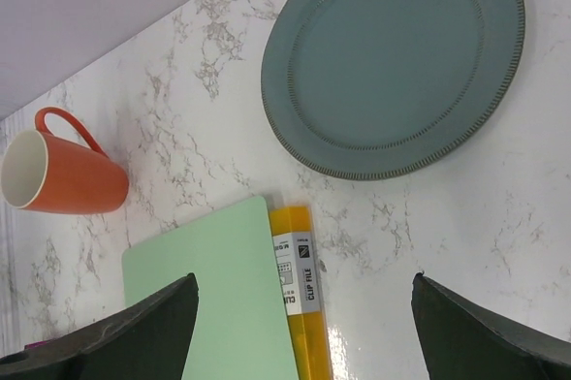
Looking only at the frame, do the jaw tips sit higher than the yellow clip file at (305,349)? Yes.
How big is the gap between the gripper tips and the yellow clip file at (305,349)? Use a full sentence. Distance from the claw tips to the yellow clip file at (305,349) is estimated at 18.0 centimetres.
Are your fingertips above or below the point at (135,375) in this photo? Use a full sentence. The fingertips appear above the point at (135,375) in the photo.
